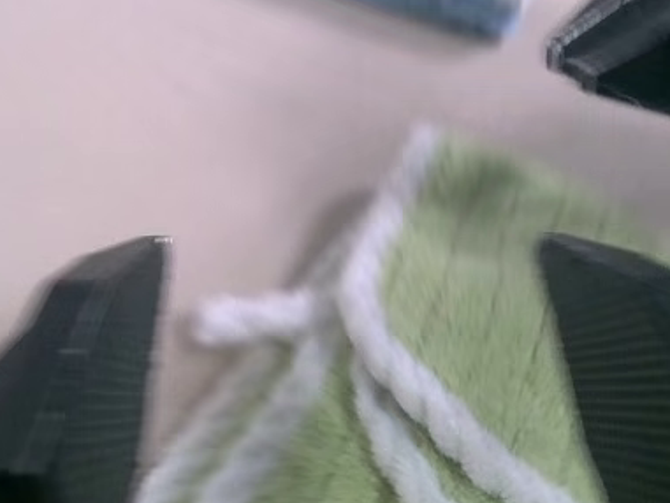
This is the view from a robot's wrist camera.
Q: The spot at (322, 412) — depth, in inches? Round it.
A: approximately 6 inches
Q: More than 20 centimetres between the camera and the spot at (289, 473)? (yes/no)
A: no
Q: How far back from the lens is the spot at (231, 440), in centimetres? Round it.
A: approximately 15 centimetres
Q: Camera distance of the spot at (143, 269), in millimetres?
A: approximately 92 millimetres
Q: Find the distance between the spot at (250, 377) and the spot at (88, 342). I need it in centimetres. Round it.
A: approximately 9 centimetres
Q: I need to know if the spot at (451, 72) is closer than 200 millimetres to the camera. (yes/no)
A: no
